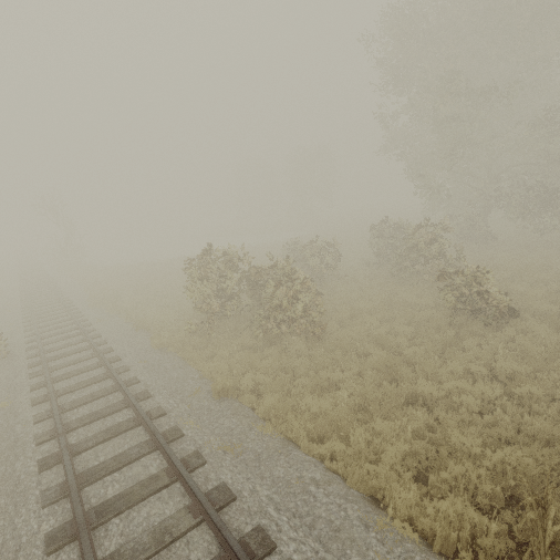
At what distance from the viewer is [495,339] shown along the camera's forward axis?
418 inches

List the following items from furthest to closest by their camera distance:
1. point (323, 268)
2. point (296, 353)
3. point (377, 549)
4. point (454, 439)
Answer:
point (323, 268) > point (296, 353) > point (454, 439) > point (377, 549)

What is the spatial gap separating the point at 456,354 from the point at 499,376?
3.36 feet

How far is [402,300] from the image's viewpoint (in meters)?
14.9

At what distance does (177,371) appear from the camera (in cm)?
1058

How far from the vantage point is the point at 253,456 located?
685 centimetres

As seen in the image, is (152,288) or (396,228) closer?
(396,228)

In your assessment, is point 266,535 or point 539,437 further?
point 539,437

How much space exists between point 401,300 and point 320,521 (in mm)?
10527

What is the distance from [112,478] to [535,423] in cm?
792

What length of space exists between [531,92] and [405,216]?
2171cm

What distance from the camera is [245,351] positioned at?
11.4 metres

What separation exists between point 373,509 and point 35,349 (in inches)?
521

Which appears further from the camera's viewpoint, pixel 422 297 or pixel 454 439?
pixel 422 297

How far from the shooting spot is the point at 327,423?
7.87 m

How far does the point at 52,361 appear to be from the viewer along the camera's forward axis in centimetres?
1202

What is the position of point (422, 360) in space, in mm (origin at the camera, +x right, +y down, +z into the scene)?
(3828, 2136, 10009)

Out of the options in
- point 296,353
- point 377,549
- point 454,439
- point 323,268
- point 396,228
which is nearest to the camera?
point 377,549

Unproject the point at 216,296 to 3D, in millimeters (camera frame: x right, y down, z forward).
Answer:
(-2457, 578, 13505)
